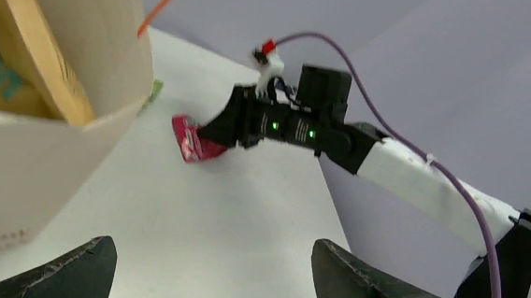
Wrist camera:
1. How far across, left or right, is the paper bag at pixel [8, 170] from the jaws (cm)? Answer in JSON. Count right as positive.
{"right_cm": -13.1}
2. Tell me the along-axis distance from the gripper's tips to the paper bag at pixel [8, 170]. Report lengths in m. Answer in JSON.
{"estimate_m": 0.079}
